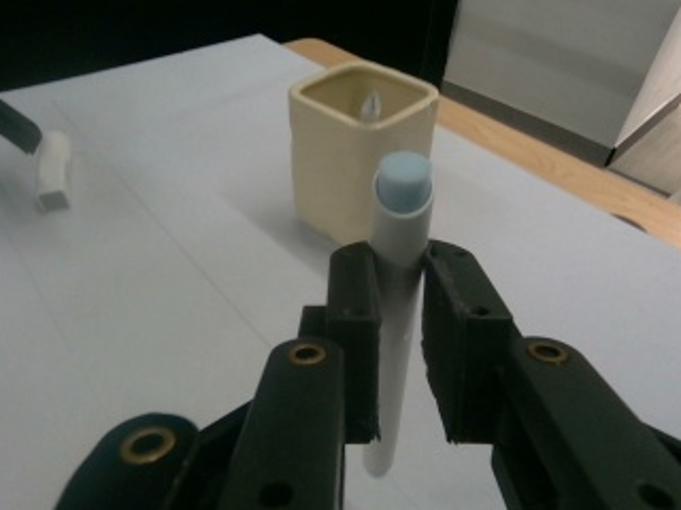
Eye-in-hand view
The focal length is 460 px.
proximity winner the surface at 62,120 vs the surface at 64,477: the surface at 64,477
Euclidean distance the surface at 64,477 to the surface at 62,120: 37.8 cm
camera depth of the surface at 194,290: 31.6 cm
